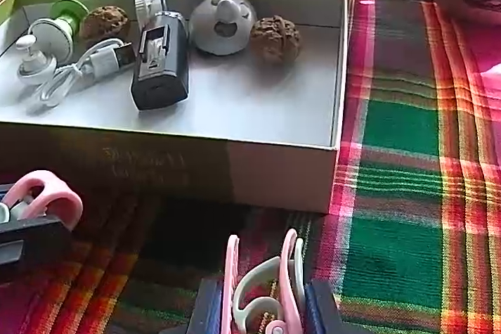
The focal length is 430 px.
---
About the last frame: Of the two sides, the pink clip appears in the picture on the left.
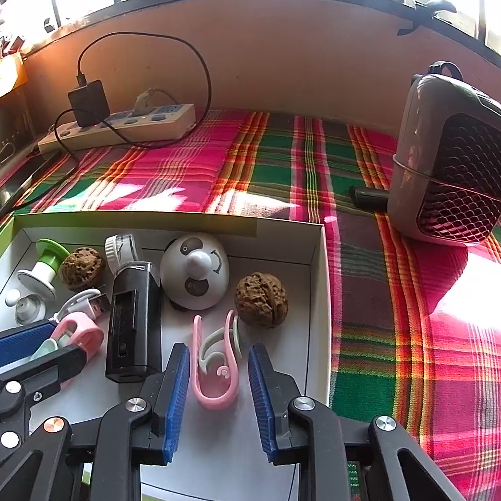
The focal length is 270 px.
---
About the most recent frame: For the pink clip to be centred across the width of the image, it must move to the right.
